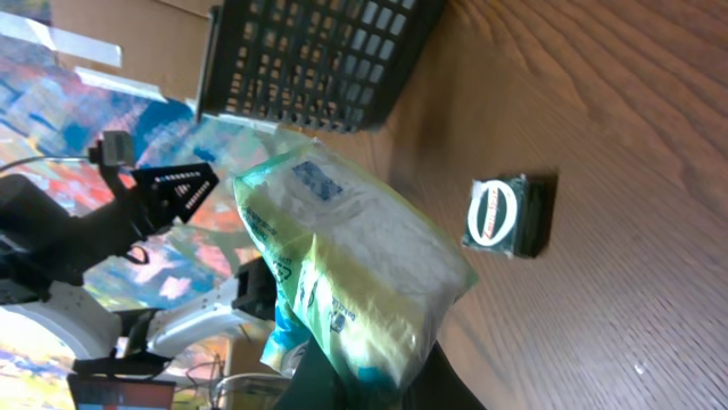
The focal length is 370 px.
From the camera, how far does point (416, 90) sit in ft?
1.711

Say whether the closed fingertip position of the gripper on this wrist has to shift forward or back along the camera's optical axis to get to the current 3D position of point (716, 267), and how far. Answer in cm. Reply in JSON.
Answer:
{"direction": "forward", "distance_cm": 9.3}

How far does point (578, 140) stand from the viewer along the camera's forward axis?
0.899 feet

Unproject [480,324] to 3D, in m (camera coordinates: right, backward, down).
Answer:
(0.107, -0.328, 0.107)

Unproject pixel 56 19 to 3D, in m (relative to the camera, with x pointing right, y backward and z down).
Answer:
(-0.620, -0.745, -0.373)

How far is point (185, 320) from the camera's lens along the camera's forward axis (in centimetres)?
56.3

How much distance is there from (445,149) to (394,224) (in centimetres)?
36.7

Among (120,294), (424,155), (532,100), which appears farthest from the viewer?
(120,294)

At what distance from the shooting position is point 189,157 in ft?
3.340

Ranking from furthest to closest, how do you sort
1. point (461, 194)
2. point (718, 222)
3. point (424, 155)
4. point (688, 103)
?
point (424, 155) > point (461, 194) > point (688, 103) > point (718, 222)

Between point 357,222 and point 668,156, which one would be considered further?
point 668,156

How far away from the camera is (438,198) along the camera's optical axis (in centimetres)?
42.4

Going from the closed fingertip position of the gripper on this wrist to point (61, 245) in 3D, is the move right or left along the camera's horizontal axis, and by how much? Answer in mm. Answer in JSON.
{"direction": "left", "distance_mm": 327}

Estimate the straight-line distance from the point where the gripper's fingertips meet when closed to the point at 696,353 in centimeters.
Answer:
20.1

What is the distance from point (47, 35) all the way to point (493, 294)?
98.4 cm

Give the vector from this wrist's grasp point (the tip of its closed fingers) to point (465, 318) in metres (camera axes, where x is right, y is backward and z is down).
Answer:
(0.099, -0.251, 0.073)

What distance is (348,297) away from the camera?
71 mm

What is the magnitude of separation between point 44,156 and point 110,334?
60.2cm

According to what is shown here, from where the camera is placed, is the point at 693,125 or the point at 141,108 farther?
the point at 141,108

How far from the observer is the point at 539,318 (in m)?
0.275

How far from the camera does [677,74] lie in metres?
0.221

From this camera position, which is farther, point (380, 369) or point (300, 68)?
point (300, 68)

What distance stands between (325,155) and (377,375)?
5.4 cm

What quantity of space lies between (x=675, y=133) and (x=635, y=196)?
0.041 m

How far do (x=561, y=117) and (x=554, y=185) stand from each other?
55mm

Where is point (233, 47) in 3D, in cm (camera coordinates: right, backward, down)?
(-15.8, -45.7, -19.4)

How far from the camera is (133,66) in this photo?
2.721 ft
